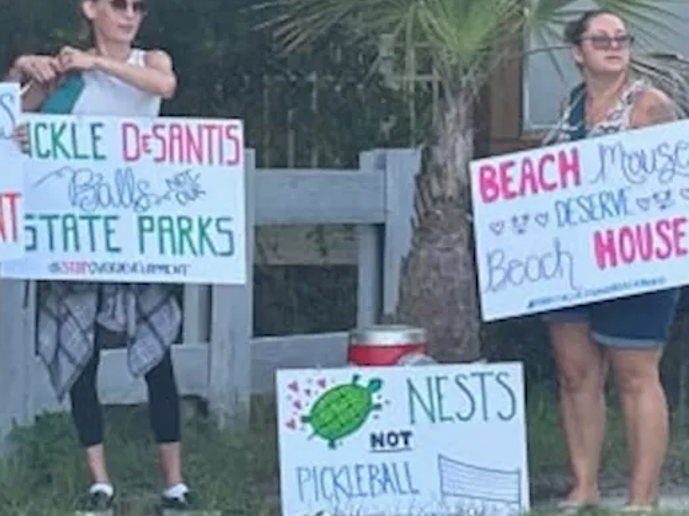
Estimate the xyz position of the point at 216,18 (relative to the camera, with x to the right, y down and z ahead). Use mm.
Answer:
(-540, -1009, 10727)

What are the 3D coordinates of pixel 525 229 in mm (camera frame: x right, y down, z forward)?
(631, -101, 8939)

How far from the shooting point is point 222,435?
32.5 ft

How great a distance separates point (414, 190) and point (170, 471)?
1918mm

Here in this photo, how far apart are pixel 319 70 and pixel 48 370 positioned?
285 cm

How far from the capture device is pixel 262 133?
11324 millimetres

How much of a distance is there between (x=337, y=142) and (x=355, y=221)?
1113 millimetres

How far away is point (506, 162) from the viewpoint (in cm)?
896

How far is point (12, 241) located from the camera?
864 centimetres

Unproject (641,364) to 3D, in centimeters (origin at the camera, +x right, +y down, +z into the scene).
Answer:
(102, 36, 881)

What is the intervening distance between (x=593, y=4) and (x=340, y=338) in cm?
174

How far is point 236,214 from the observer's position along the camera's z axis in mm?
9020

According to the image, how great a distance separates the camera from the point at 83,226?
8766 mm

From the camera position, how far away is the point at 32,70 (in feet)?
29.0

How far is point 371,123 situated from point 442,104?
6.69ft

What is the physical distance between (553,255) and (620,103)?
59cm

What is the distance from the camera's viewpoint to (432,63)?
32.0 ft

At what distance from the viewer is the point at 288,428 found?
8550 millimetres
